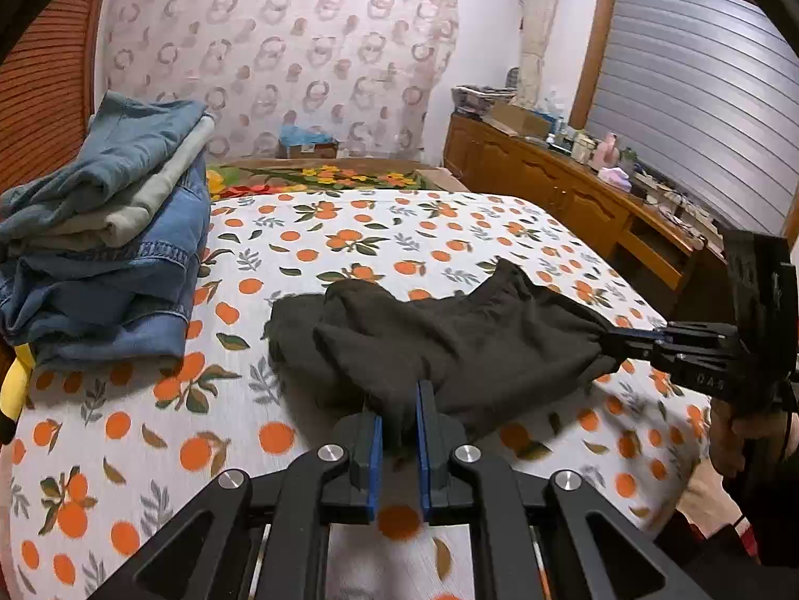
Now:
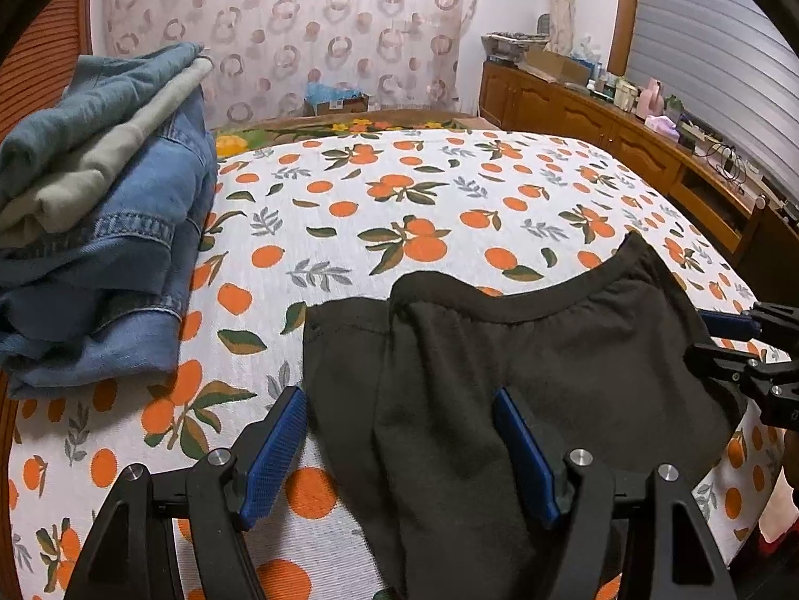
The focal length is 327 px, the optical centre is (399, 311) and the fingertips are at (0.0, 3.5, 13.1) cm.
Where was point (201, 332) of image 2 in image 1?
[202, 334]
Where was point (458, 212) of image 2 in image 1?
[393, 262]
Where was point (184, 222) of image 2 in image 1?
[194, 254]
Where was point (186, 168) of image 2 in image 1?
[198, 213]
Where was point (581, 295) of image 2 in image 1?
[465, 309]
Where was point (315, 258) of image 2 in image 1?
[285, 290]
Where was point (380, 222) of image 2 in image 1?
[333, 267]
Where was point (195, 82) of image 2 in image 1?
[203, 141]
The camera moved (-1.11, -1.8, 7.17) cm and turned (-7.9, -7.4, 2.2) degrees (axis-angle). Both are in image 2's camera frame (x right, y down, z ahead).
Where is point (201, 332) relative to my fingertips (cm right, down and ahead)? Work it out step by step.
Match in image 1: (202, 334)
Lens distortion: too large to triangulate
Estimated depth ≈ 14.1 cm
Right of the camera ≈ -9.9 cm
Down from the camera ≈ 1.1 cm
Offset = (right, down, depth) − fingertips = (-9.9, 1.1, 14.1) − (0.0, 3.5, 13.1) = (-9.9, -2.4, 1.0) cm
Would closing now pinch that exact spot? no
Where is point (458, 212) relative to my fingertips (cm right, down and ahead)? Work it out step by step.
Match in image 1: (393, 262)
Lens distortion: too large to triangulate
Estimated depth ≈ 21.7 cm
Right of the camera ≈ 4.1 cm
Down from the camera ≈ -6.8 cm
Offset = (right, down, depth) − fingertips = (4.1, -6.8, 21.7) − (0.0, 3.5, 13.1) = (4.1, -10.3, 8.6) cm
Would closing now pinch that exact spot? no
